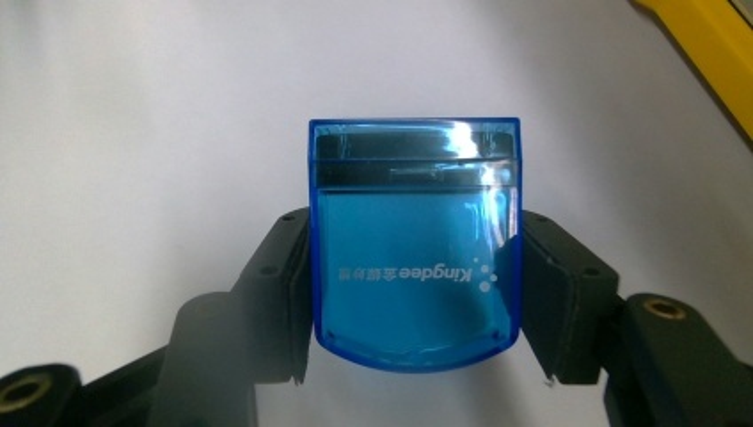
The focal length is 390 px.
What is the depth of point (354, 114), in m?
0.170
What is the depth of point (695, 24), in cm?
15.0
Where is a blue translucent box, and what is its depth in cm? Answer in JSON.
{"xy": [414, 180], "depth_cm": 7.7}
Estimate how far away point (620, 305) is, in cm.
6.8
